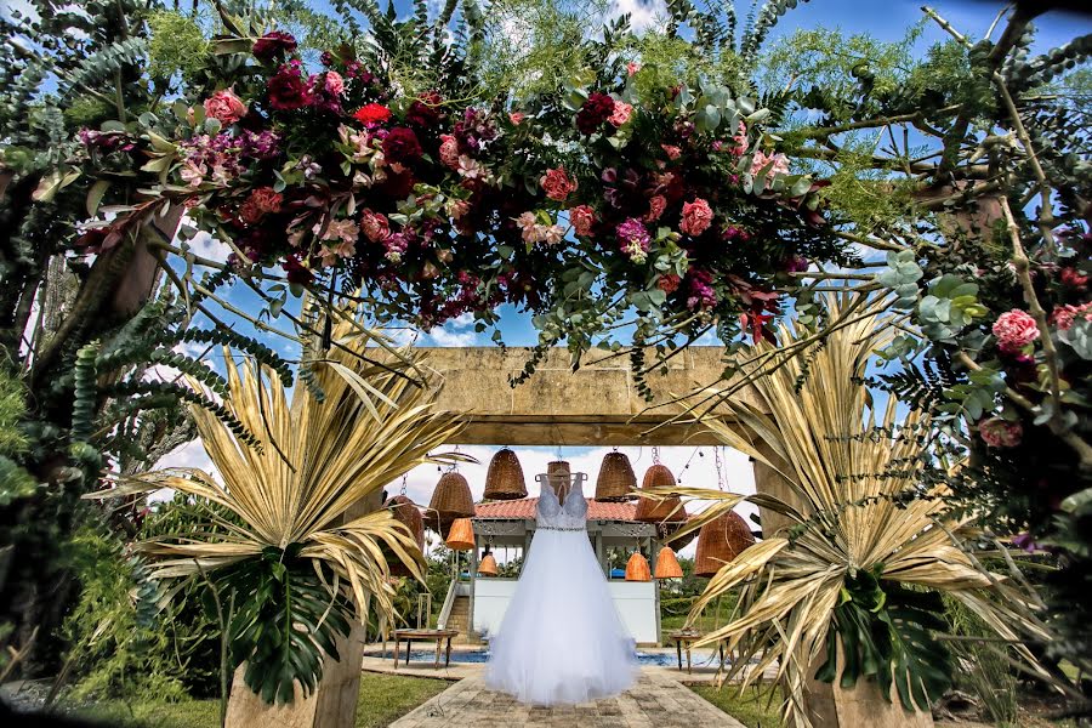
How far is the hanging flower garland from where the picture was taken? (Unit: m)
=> 1.91
